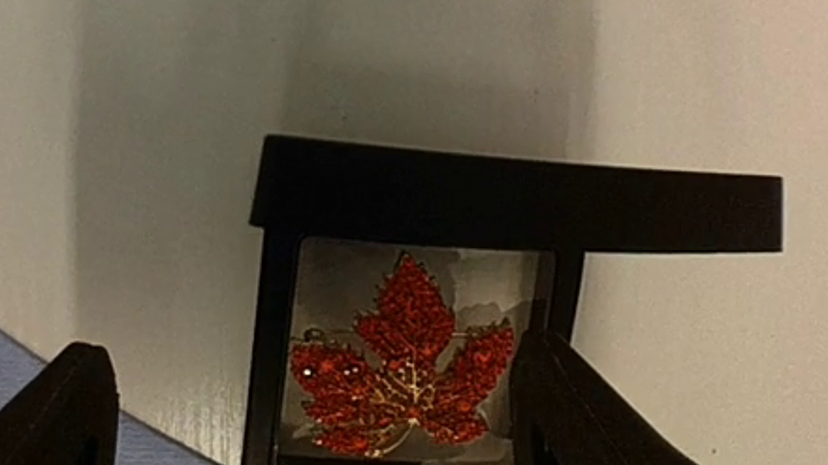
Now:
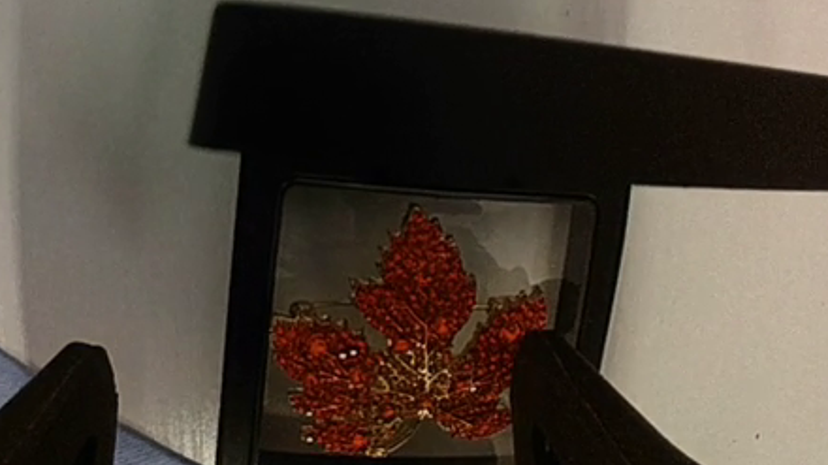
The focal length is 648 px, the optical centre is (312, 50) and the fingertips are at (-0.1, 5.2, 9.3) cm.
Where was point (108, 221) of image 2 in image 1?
[150, 263]
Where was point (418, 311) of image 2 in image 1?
[407, 337]
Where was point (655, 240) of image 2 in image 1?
[608, 281]
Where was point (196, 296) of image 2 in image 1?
[224, 324]
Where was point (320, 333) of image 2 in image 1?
[329, 354]
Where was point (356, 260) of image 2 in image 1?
[357, 296]
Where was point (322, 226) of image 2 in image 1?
[330, 269]
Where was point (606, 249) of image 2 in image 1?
[565, 289]
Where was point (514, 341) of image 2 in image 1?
[486, 362]
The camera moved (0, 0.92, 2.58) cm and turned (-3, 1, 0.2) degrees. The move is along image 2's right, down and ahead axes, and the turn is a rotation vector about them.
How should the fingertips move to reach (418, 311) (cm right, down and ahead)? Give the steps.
In image 1: (407, 337)
Lens distortion: too large to triangulate
Estimated depth ≈ 10.1 cm
Right of the camera ≈ 1.8 cm
Down from the camera ≈ 4.3 cm
From the fingertips = (right, down, depth) − fingertips = (1.8, 4.3, 10.1) − (-0.1, 5.2, 9.3) = (1.9, -0.9, 0.8) cm
Between the fingers? maybe
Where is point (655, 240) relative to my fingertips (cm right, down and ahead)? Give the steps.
In image 1: (608, 281)
Lens distortion: noticeable, but triangulation still works here
Without the rotation = (608, 281) rotated by (3, -1, -0.2) degrees = (590, 241)
Shift in x = 590 − 655 = -65 px
Pixels from centre = 590 − 312 = 278 px
Depth = (focal length × move right − pixels from centre × move ahead) ÷ shift = (648 × 0 − 278 × 2.58) ÷ (-65) = (0 − 717.24) ÷ (-65) = -717.24 ÷ (-65) = 11.0 cm
Right of the camera ≈ 6.7 cm
Down from the camera ≈ 3.7 cm
From the fingertips = (right, down, depth) − fingertips = (6.7, 3.7, 11.0) − (-0.1, 5.2, 9.3) = (6.8, -1.5, 1.7) cm
Between the fingers? no
